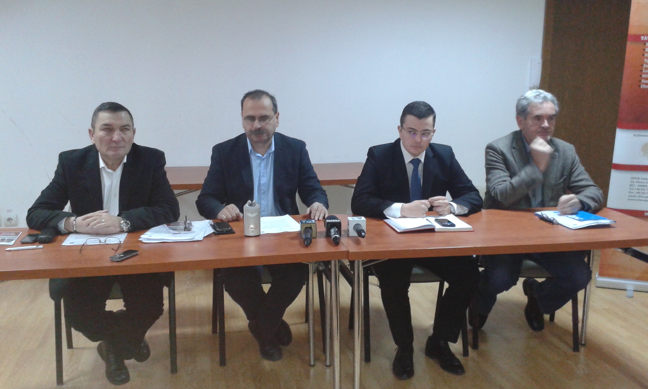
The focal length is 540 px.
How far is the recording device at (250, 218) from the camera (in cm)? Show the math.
Edge pixels: (251, 200), (251, 236)
Real span across the view ≈ 14.9 cm
Apparent span = 236 - 200 = 36 px
Depth = focal length · real span / apparent span = 540 · 14.9 / 36 = 223.5 cm
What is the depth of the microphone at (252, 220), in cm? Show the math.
Edge pixels: (251, 200), (251, 236)
Real span across the view ≈ 14.8 cm
Apparent span = 236 - 200 = 36 px
Depth = focal length · real span / apparent span = 540 · 14.8 / 36 = 222.0 cm
